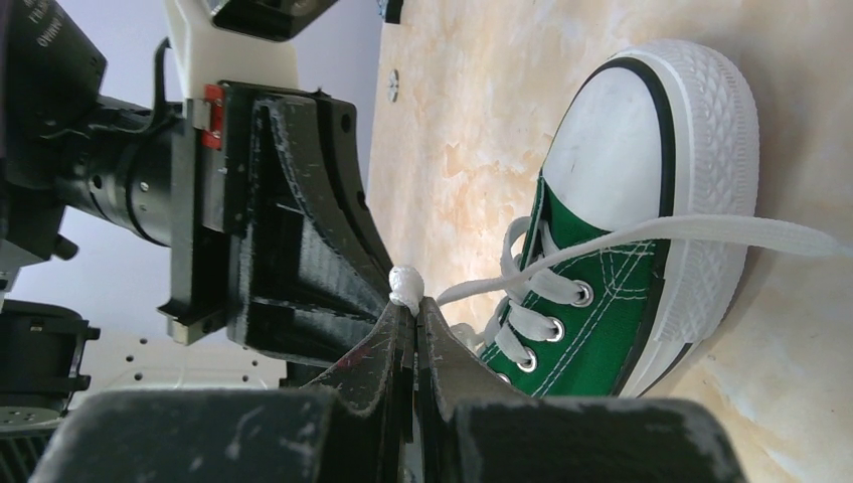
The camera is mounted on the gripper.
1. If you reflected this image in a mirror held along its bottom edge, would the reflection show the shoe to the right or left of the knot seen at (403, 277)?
right
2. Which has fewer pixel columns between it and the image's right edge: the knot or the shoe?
the shoe
